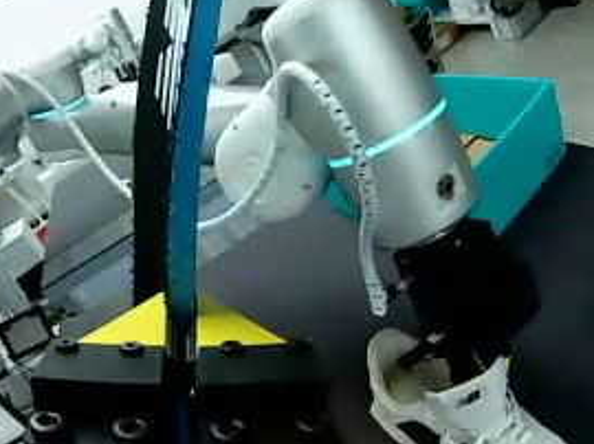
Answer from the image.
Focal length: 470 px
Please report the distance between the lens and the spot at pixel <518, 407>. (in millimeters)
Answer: about 377 mm
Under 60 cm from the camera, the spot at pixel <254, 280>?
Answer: no
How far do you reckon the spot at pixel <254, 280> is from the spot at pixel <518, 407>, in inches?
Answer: about 22.5 in
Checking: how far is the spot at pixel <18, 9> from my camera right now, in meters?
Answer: about 3.620 m
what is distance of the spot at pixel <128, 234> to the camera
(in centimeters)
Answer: about 132.5 cm
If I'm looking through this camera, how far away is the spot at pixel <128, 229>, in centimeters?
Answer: about 135.6 cm
